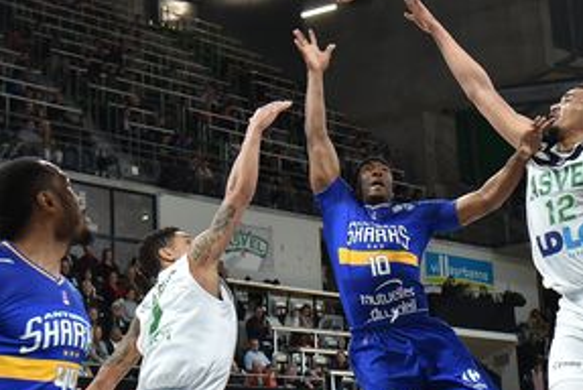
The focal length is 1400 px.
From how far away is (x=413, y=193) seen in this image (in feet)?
112

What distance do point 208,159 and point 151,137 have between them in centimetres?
130

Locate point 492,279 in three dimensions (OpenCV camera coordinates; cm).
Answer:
(510, 214, 3542)

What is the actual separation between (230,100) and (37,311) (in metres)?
28.5

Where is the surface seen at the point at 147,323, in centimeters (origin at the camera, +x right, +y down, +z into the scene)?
(-73, 65, 717)

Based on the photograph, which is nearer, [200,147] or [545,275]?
[545,275]

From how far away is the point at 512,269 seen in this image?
119ft

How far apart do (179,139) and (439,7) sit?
9300 millimetres

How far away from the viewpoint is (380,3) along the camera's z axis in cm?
3654

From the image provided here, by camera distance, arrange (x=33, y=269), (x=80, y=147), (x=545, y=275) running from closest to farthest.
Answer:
(x=33, y=269) → (x=545, y=275) → (x=80, y=147)

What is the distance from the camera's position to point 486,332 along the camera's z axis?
31590mm

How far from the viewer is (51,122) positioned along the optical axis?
26621mm

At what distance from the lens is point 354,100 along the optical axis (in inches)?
1459

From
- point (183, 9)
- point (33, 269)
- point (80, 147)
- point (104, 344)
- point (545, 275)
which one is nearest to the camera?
point (33, 269)

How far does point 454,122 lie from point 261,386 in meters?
16.5

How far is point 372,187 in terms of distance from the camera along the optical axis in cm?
800

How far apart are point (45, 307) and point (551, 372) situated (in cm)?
291

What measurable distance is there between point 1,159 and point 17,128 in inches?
45.0

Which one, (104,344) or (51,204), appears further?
(104,344)

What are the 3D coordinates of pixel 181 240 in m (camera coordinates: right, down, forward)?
(-0.61, 0.25, 7.79)

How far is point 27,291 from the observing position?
14.5ft

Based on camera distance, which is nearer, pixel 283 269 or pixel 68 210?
pixel 68 210

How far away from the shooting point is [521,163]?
23.3 feet
